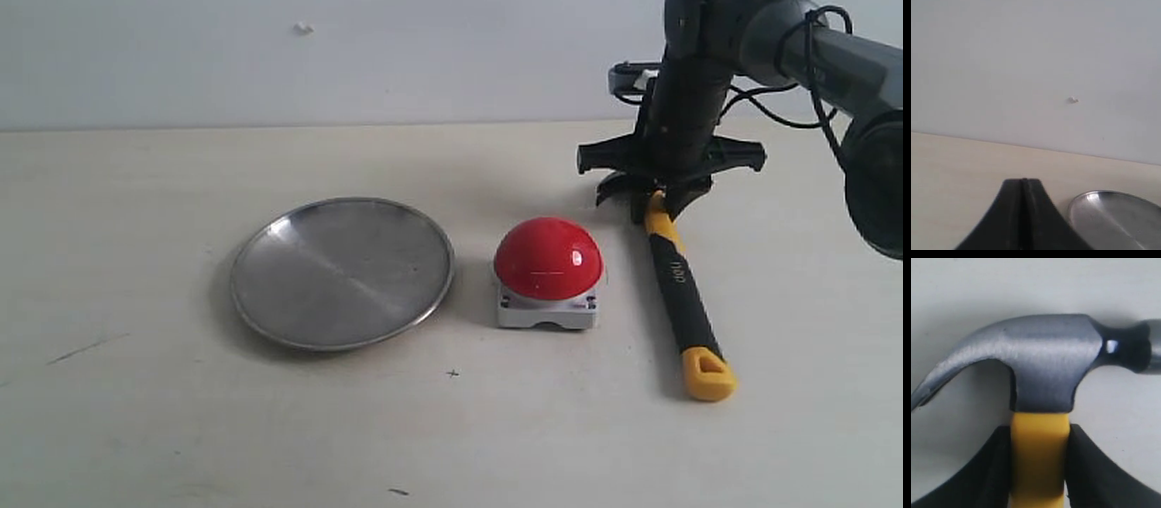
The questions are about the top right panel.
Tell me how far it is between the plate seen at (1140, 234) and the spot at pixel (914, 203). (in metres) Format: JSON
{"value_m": 0.335}

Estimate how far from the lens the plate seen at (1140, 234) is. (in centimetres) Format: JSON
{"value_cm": 48.7}

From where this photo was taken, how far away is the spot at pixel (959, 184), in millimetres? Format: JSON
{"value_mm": 530}

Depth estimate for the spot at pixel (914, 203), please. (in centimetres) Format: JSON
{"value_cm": 46.5}

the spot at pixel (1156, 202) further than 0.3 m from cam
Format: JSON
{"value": true}

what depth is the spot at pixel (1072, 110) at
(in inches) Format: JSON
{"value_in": 26.7}

